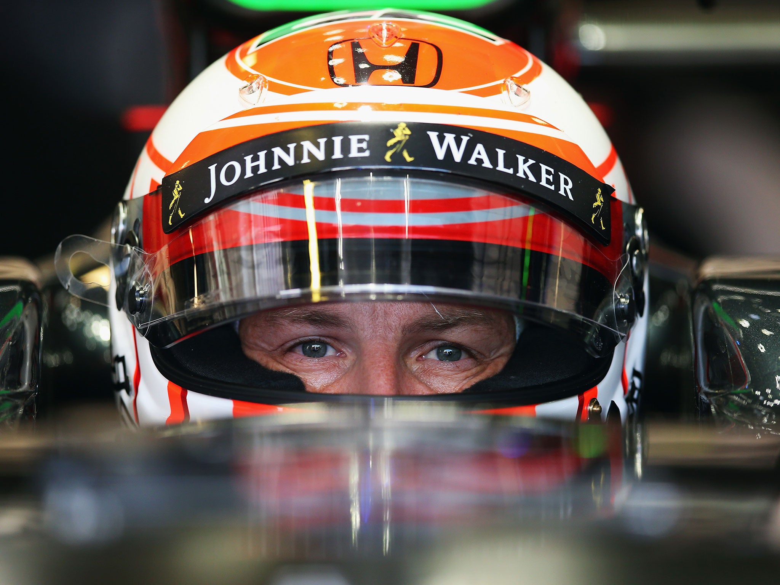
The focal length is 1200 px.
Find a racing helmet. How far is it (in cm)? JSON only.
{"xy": [374, 215], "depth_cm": 53.6}
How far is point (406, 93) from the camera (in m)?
0.577
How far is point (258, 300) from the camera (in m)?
0.538
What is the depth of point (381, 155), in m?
0.540
